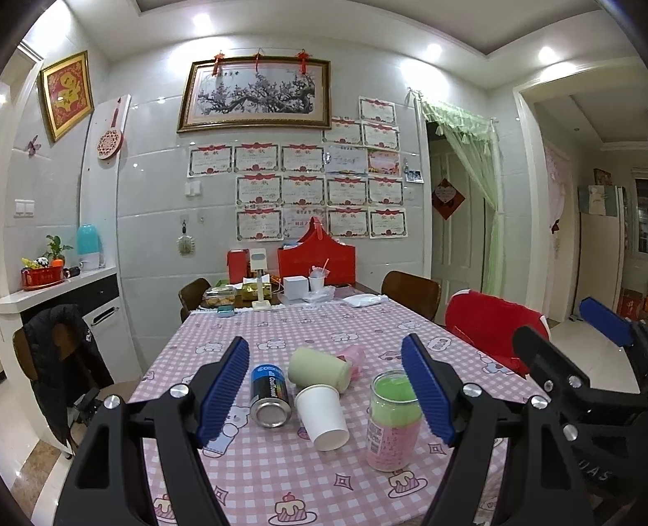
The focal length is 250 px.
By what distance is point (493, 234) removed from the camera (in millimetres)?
1957

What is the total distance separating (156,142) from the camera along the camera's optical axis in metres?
1.229

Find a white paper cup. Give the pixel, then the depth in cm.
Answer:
(323, 416), 31.3 cm

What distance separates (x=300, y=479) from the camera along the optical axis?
24.2 centimetres

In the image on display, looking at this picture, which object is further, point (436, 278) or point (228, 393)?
point (436, 278)

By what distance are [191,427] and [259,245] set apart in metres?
1.474

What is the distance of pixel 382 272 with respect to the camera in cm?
169.8

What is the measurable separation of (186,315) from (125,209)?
0.948 metres

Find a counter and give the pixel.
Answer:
[53,290]

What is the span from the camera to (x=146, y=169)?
1240 millimetres

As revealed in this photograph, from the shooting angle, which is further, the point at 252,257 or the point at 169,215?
the point at 169,215

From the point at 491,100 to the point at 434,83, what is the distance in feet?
2.511

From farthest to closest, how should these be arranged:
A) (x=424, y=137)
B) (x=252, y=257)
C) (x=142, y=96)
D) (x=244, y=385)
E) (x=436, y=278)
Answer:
(x=436, y=278), (x=424, y=137), (x=142, y=96), (x=252, y=257), (x=244, y=385)

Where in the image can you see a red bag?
(318, 261)

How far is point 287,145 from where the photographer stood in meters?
1.448

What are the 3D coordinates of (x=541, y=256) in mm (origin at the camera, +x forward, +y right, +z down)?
(1622, 1901, -79)

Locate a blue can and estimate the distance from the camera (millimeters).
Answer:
(270, 395), 346 millimeters

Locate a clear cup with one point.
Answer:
(391, 422)

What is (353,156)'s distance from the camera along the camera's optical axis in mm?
1555

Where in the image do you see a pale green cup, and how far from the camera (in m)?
(320, 368), 0.435 m

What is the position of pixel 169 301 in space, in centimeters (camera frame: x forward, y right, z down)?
(137.7, -97.1, 23.1)

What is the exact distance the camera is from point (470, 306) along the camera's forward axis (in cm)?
81.9

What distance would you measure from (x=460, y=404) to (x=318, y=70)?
1.926 metres
